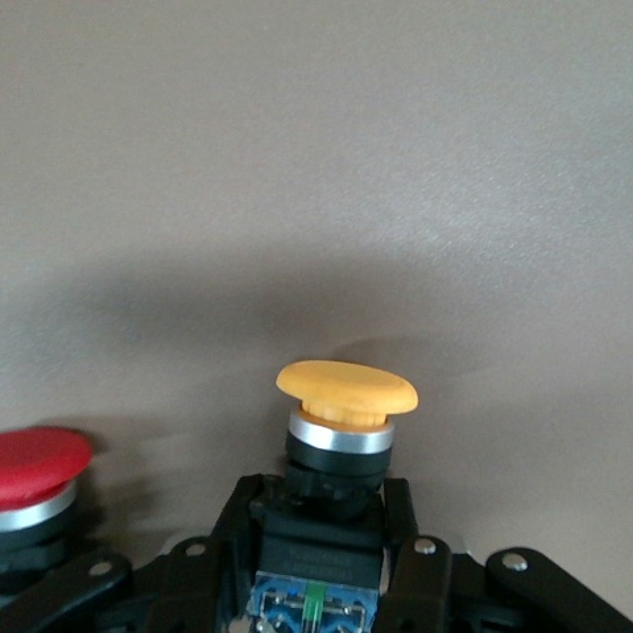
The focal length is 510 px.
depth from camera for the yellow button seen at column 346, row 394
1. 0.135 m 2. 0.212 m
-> 1.
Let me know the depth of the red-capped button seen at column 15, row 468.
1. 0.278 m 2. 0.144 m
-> 2.
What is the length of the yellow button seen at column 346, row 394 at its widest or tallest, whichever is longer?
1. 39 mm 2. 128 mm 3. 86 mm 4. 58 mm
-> 1.
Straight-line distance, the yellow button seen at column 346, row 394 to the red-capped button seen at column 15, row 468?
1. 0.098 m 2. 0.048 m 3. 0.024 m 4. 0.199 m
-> 1.
